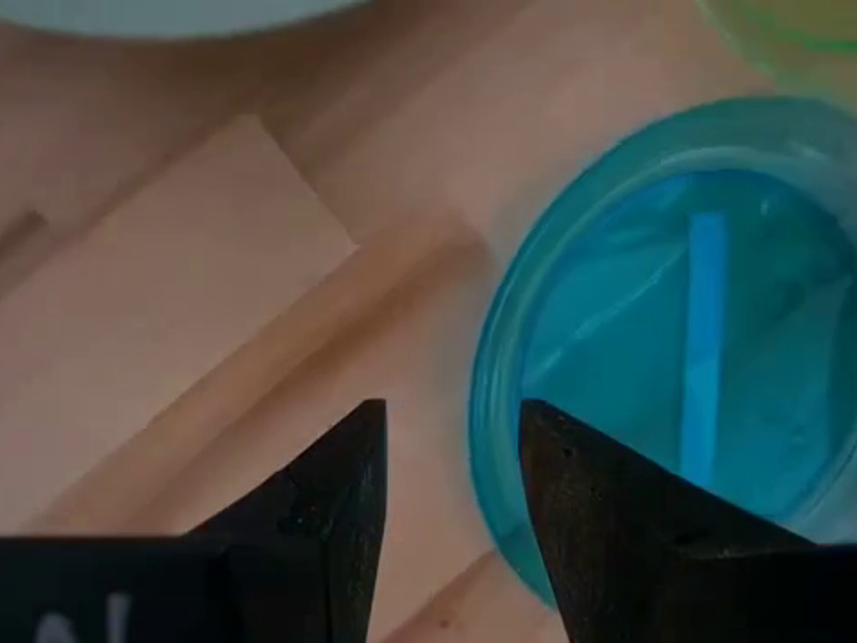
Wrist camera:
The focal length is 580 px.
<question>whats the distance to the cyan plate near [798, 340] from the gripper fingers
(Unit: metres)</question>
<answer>Around 0.130 m</answer>
